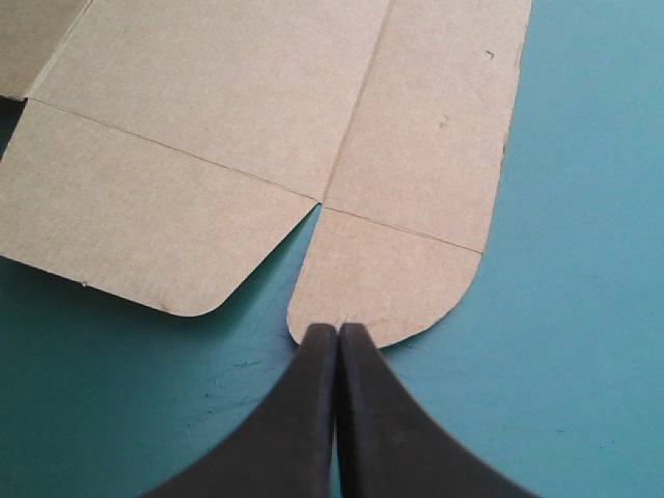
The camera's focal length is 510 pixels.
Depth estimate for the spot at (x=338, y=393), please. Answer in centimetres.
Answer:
around 10.0 centimetres
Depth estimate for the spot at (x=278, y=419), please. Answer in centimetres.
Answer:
around 7.9 centimetres
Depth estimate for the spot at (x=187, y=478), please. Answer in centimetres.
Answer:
around 6.2 centimetres
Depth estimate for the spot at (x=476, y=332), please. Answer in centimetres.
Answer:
around 20.9 centimetres
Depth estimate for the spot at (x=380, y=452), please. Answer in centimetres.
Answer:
around 7.0 centimetres
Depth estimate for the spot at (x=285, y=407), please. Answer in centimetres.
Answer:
around 8.2 centimetres
